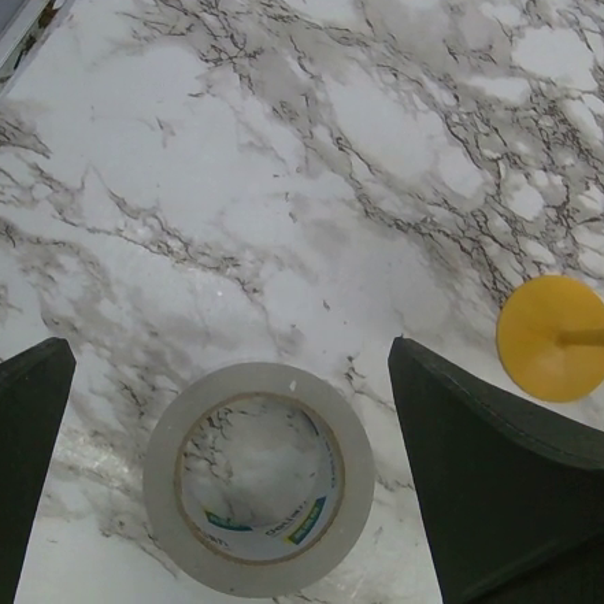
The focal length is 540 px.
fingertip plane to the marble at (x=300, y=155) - 17.9 centimetres.
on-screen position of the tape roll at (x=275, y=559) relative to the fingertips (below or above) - Below.
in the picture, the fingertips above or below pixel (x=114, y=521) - Above.
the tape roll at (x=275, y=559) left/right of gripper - Right.
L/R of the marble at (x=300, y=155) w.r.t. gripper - Right.
